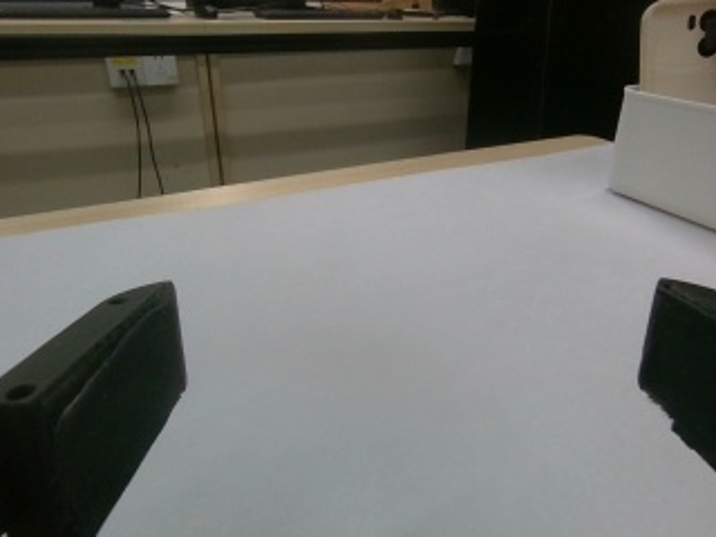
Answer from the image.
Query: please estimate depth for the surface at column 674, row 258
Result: I'd estimate 35.1 centimeters.
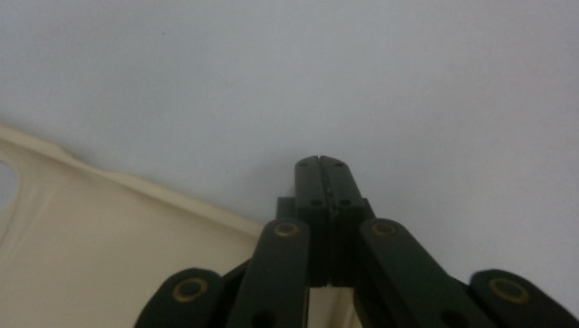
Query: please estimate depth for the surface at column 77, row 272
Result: I'd estimate 9.2 centimeters.
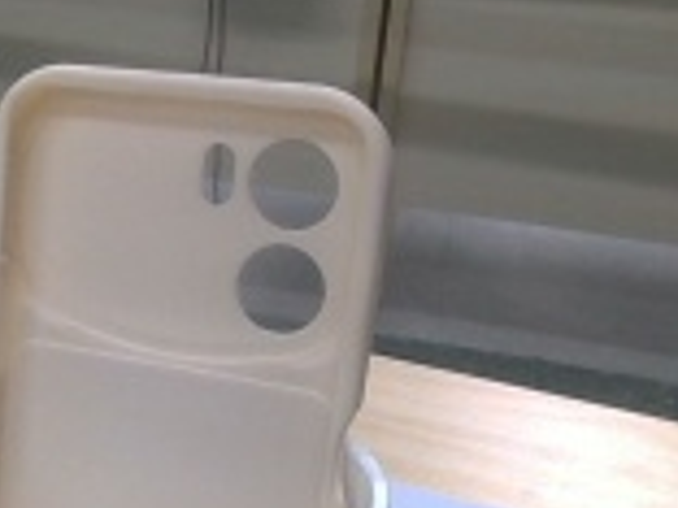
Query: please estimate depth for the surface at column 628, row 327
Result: I'd estimate 161.6 centimeters.
